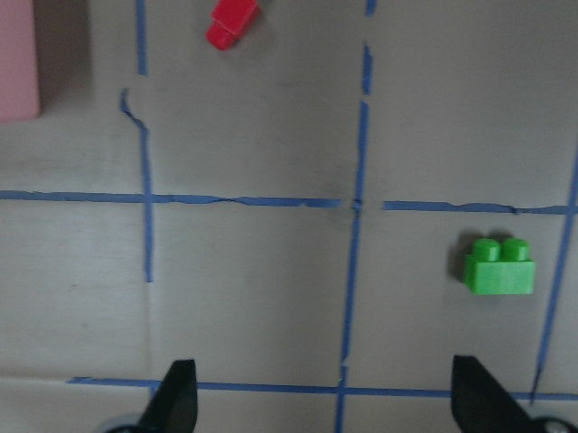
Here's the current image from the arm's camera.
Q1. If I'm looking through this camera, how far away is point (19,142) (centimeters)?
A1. I'd say 46.9 cm.

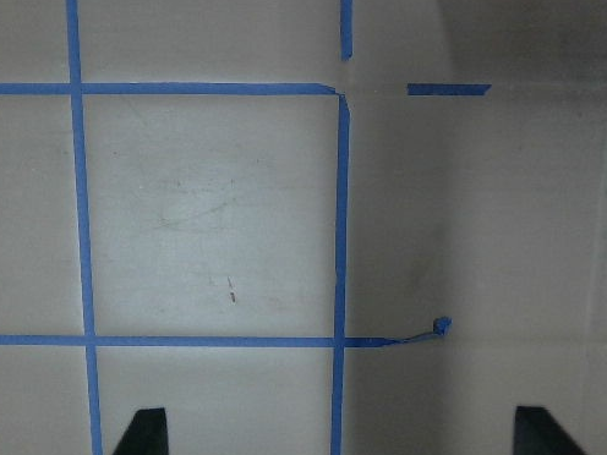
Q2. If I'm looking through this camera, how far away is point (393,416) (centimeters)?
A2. I'd say 56.9 cm.

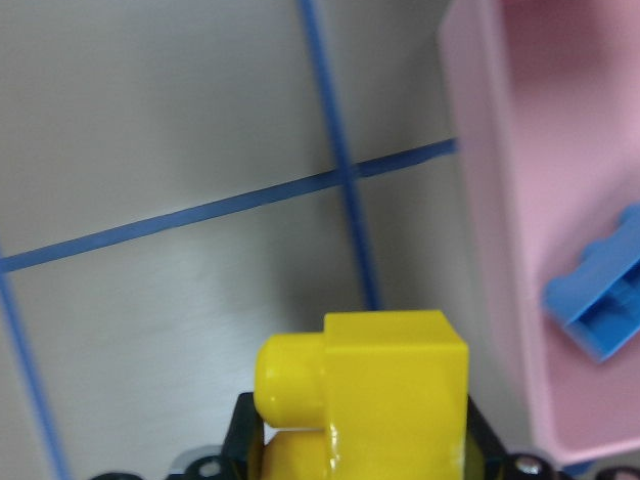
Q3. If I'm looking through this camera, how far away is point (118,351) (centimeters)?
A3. I'd say 32.1 cm.

